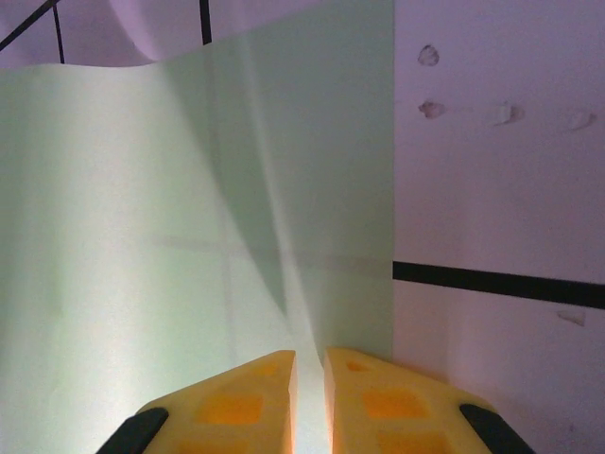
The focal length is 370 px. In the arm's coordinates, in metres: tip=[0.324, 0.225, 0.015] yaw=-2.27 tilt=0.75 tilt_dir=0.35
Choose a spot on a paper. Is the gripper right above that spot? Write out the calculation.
Paper: pixel (143, 209)
Where the gripper would land: (319, 363)
Gap right in the picture ≈ -0.079 m
Gap up in the picture ≈ 0.038 m
Picture right, in the arm's axes = (cos(yaw), sin(yaw)) = (cos(-2.27), sin(-2.27)) = (-0.644, -0.765)
Picture up, in the arm's axes = (-sin(yaw), cos(yaw)) = (0.765, -0.644)
Move = gap right * picture right + gap up * picture up = -0.079 * (-0.644, -0.765) + 0.038 * (0.765, -0.644) = (0.080, 0.036) m
New position = tip + move = (0.324, 0.225) + (0.080, 0.036) = (0.404, 0.261) m
Distance to move = sqrt(0.080^2 + 0.036^2) = 0.088 m
Lined up (within 0.02 m)? 0.088 >= 0.02, so no
